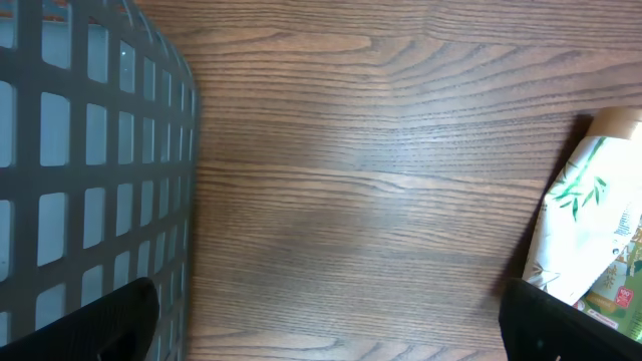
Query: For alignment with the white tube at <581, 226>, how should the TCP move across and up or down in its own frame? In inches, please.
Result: Shift 8.4 inches right and 3.0 inches down.
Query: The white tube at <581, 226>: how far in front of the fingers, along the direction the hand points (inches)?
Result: 5.9 inches along the approach axis.
